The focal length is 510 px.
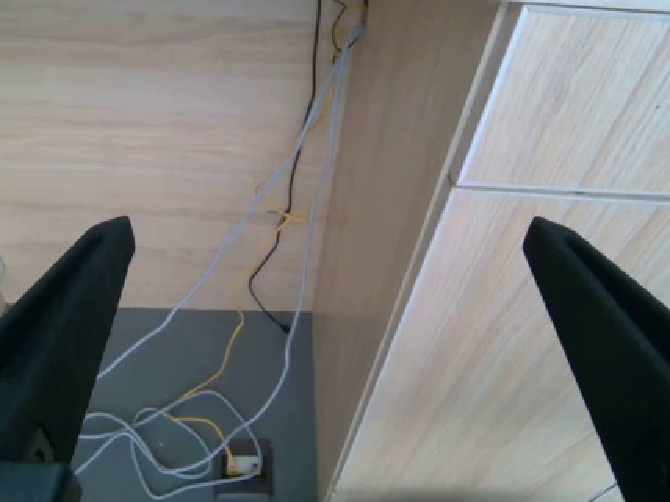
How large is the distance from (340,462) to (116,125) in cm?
66.4

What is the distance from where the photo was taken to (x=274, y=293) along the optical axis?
1205 millimetres

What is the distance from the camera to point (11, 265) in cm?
110.1

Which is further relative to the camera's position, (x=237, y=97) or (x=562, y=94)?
(x=237, y=97)

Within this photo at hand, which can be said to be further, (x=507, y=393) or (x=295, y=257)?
(x=295, y=257)

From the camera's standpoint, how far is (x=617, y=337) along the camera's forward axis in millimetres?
99

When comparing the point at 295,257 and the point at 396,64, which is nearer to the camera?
the point at 396,64

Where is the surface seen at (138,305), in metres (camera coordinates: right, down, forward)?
(-0.477, 0.135, 1.219)

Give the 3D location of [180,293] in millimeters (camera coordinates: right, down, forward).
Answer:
(-364, 102, 1192)

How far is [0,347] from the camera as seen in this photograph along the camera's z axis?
8.1cm

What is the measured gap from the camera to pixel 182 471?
99.8 centimetres

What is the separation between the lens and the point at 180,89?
0.826 metres

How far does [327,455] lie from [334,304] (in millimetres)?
260

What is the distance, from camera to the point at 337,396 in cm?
82.2

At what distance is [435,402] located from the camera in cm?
62.8

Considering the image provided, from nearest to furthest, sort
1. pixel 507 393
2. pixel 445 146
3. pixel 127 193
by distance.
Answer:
pixel 445 146, pixel 507 393, pixel 127 193

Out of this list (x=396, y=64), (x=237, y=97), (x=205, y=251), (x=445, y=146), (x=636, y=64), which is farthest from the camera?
(x=205, y=251)

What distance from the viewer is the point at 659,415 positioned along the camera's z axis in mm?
88

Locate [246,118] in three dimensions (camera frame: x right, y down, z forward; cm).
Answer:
(-15.1, -22.3, 86.9)

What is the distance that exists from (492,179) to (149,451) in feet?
2.989

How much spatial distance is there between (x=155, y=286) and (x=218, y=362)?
22.9 cm

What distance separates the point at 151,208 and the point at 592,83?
84.9cm

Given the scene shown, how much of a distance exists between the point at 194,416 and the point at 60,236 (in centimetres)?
47.2
